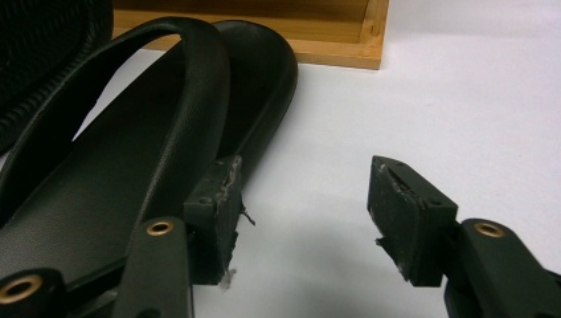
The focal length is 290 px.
[INFO] how much farther the three-tier bamboo shoe rack near (318, 47) is than the spot at (519, 199): 9.0 cm
[INFO] the spot at (125, 208) camera distance: 15.6 cm
[INFO] measured depth of the spot at (244, 114): 18.1 cm
[INFO] Distance (the three-tier bamboo shoe rack near (318, 47), the spot at (228, 138)): 12.0 cm
[INFO] straight-line distance the spot at (125, 208) to the spot at (278, 253): 8.7 cm
[INFO] camera range to the spot at (217, 263): 7.2 cm
[INFO] depth to the spot at (278, 253): 13.9 cm
